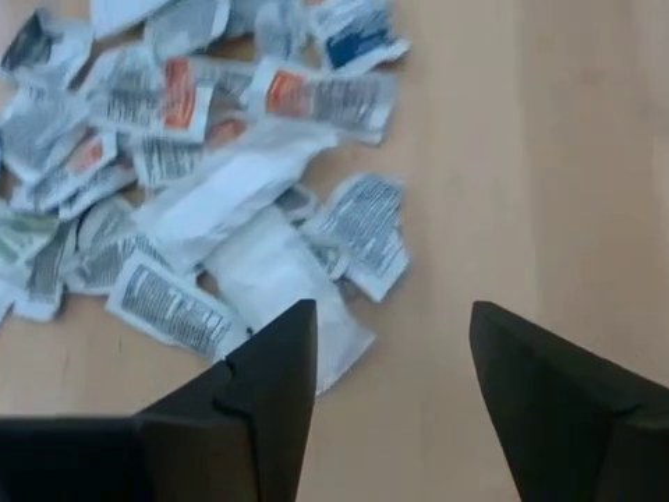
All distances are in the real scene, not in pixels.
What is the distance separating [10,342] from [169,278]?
8.1 cm

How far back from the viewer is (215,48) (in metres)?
0.220

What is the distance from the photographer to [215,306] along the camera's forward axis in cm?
19.4

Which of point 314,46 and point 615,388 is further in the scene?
point 314,46

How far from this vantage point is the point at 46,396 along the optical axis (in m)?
0.199

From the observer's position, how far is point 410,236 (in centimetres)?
19.0

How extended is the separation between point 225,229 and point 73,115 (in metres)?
0.100

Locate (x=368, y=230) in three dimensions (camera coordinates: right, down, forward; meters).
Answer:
(0.014, -0.008, 0.187)

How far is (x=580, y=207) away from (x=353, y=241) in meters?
0.094

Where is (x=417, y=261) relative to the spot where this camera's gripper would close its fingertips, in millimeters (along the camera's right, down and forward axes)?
(21, -14, 77)

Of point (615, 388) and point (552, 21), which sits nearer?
point (615, 388)

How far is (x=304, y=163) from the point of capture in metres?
0.196

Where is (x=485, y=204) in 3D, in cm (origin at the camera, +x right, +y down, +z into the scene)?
(6.3, -1.9, 18.7)

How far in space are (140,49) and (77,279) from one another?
0.373ft

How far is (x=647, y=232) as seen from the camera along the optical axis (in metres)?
0.175

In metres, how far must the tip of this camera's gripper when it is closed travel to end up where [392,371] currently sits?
0.076

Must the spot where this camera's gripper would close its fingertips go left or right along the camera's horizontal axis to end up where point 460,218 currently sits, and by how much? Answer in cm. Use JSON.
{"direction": "right", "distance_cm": 3.9}

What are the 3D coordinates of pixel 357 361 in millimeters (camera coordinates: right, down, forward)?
(9, 44, 181)

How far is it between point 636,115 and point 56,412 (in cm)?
27.8

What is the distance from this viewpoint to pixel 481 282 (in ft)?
0.592

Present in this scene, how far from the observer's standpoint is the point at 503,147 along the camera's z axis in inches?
7.55

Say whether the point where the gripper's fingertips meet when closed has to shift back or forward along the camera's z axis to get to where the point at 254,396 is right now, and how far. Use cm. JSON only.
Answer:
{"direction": "back", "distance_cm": 4.6}

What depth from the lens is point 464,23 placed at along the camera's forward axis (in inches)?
8.18

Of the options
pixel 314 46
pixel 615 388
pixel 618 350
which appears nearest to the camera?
pixel 615 388

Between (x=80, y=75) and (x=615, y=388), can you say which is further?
(x=80, y=75)

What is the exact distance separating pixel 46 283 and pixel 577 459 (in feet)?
0.722

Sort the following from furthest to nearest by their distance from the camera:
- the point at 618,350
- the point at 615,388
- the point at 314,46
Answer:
the point at 314,46 → the point at 618,350 → the point at 615,388
